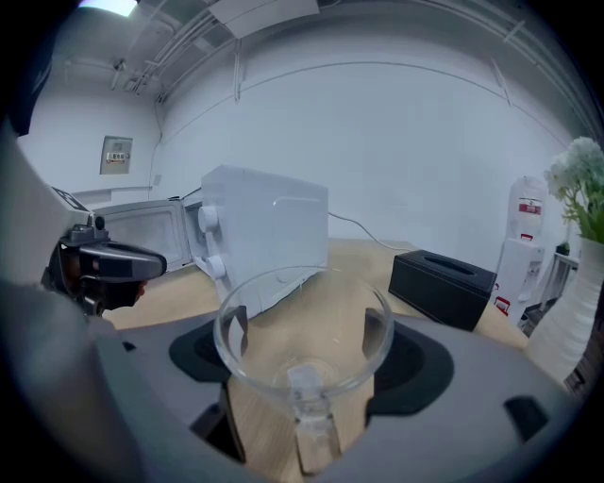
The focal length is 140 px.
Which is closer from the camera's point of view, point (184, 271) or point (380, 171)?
point (184, 271)

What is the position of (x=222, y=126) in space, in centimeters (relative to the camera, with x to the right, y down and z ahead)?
(-79.3, -110.2, 103.6)

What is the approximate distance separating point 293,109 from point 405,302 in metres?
1.317

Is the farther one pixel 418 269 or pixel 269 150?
pixel 269 150

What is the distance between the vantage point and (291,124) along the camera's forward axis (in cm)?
88.7

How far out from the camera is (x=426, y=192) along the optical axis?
0.735m

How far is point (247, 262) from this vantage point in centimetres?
20.1

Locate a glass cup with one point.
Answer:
(303, 377)

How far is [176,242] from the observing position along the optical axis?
1.355 feet

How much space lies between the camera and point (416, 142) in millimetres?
677

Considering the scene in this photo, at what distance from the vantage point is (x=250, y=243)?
0.201m

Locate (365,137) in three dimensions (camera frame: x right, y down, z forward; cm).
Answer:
(40.3, -68.6, 77.3)

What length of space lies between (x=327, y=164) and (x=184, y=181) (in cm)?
165.0

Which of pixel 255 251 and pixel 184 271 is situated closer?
pixel 255 251

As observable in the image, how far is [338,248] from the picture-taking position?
694 millimetres

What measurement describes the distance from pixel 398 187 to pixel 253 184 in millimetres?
942

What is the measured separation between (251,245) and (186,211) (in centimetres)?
42.9

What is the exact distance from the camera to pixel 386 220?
2.809 ft
